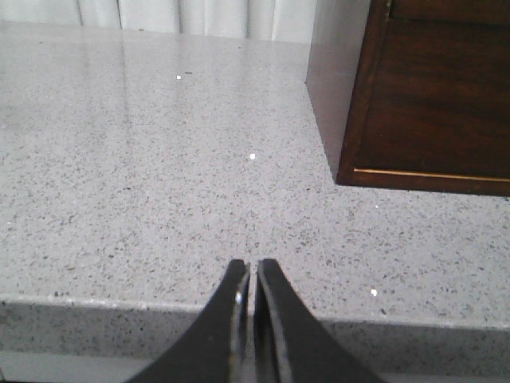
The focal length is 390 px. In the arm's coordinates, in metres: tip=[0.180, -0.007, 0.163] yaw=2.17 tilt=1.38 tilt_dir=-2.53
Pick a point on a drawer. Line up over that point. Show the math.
Drawer: pixel (470, 13)
Going straight down, the gripper lands: below the picture
Offset right in the picture ≈ 0.126 m
Offset up in the picture ≈ 0.165 m
Picture right, in the arm's axes = (cos(yaw), sin(yaw)) = (cos(2.17), sin(2.17)) = (-0.564, 0.826)
Picture up, in the arm's axes = (-sin(yaw), cos(yaw)) = (-0.826, -0.564)
Move = offset right × picture right + offset up × picture up = 0.126 × (-0.564, 0.826) + 0.165 × (-0.826, -0.564) = (-0.207, 0.011) m
New position = tip + move = (0.180, -0.007) + (-0.207, 0.011) = (-0.027, 0.004) m
Length of the move = √((-0.207)² + 0.011²) = 0.207 m
Lined up before the move (within 0.02 m)? 0.207 ≥ 0.02, so no
